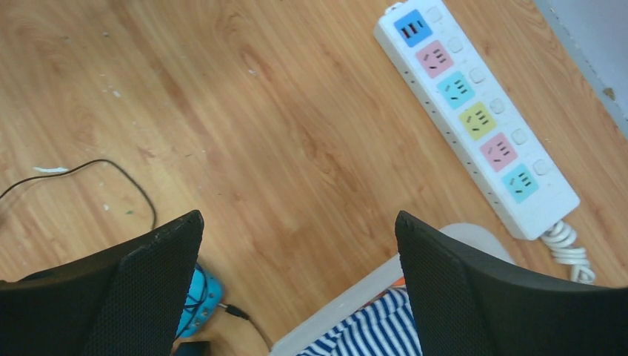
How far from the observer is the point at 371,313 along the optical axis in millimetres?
289

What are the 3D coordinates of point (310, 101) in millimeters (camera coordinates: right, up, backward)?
(-1, 86, -370)

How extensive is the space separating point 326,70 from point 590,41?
0.335 meters

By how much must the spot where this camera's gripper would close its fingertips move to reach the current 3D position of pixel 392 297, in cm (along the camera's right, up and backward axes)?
(7.9, -8.8, -13.3)

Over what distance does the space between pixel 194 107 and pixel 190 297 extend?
0.205 m

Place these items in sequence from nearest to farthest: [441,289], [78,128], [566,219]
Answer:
[441,289]
[78,128]
[566,219]

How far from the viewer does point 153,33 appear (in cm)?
36.1

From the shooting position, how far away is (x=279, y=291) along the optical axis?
35.2 centimetres

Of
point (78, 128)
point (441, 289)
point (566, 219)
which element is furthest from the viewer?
point (566, 219)

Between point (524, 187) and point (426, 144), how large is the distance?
115 millimetres

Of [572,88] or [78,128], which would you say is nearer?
[78,128]

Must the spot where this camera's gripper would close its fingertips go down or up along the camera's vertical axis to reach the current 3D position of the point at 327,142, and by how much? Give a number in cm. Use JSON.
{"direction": "up", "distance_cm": 5.8}

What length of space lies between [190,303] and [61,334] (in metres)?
0.289

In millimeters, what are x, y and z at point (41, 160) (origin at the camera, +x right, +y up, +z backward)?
(-292, 17, -341)

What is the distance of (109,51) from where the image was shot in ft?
1.167

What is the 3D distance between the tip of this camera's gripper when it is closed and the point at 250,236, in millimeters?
219

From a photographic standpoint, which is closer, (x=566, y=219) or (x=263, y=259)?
(x=263, y=259)

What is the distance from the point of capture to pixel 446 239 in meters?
0.108

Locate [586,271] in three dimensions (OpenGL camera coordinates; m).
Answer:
(0.317, -0.109, -0.363)

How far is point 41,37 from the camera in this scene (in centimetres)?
35.1

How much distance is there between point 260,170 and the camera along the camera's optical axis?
0.360 metres

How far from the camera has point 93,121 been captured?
13.73 inches

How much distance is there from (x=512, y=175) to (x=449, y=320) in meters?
0.321

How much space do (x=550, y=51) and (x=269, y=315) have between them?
1.540ft

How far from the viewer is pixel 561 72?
15.67 inches

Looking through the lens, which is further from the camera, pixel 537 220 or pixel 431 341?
pixel 537 220

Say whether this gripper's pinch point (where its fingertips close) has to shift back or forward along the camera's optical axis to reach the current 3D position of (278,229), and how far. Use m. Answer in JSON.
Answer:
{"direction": "forward", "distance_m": 0.208}
